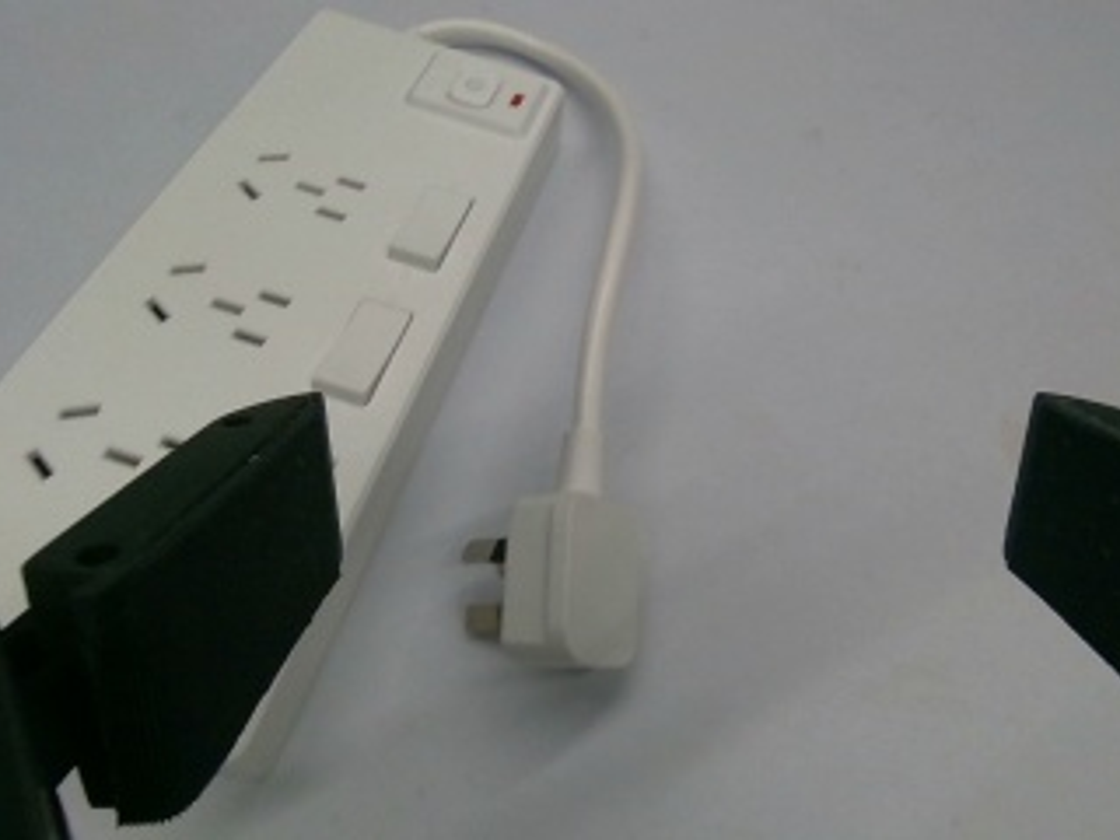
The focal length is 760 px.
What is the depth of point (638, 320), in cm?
23.3
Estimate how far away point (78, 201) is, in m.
0.223
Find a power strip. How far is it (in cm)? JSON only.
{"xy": [295, 278], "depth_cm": 19.3}
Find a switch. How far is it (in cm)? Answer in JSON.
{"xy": [348, 376], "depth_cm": 17.8}
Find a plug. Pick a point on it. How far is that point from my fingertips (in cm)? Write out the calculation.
Where the fingertips would meet: pixel (691, 433), depth: about 11.2 cm
Plug: pixel (568, 558), depth: about 15.5 cm
Forward = object depth - fingertip depth = 15.5 - 11.2 = 4.3 cm
Right of the fingertips: about -2.1 cm
Down from the fingertips: about 2.6 cm
Total distance = sqrt(forward^2 + right^2 + down^2) = sqrt(4.3^2 + (-2.1)^2 + 2.6^2) = 5.4 cm
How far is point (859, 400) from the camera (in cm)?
23.2
